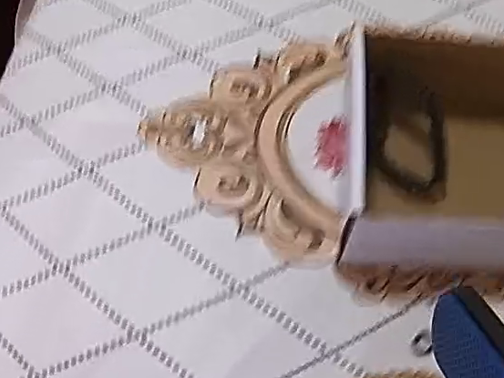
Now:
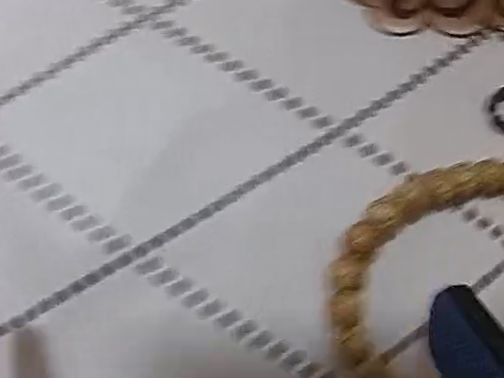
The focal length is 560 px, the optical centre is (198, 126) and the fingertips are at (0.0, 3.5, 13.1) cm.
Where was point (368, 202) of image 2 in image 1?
out of view
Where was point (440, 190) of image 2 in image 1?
out of view
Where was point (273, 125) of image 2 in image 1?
[298, 348]
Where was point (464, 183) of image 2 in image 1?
out of view
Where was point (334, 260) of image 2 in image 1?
out of view
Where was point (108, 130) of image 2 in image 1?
[216, 345]
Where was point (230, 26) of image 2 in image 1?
[281, 295]
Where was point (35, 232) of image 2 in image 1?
out of view
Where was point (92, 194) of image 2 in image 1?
[205, 375]
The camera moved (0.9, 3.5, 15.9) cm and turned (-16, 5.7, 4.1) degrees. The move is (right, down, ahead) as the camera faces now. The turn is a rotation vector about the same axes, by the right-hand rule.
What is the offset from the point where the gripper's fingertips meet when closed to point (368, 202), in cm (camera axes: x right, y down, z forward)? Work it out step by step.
In image 1: out of view, so can't triangulate
Depth ≈ 14.1 cm
Right of the camera = (x - centre x) × depth / focal length = (368 - 198) × 14.1 / 560 = 4.3 cm
Down from the camera = (y - centre y) × depth / focal length = (202 - 126) × 14.1 / 560 = 1.9 cm
Offset = (right, down, depth) - fingertips = (4.3, 1.9, 14.1) - (0.0, 3.5, 13.1) = (4.3, -1.6, 1.0) cm
Between the fingers? maybe
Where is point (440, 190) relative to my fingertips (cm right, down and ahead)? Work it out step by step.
In image 1: out of view, so can't triangulate
Depth ≈ 14.0 cm
Right of the camera ≈ 6.5 cm
Down from the camera ≈ 1.7 cm
Offset = (right, down, depth) - fingertips = (6.5, 1.7, 14.0) - (0.0, 3.5, 13.1) = (6.5, -1.8, 0.9) cm
Between the fingers? no
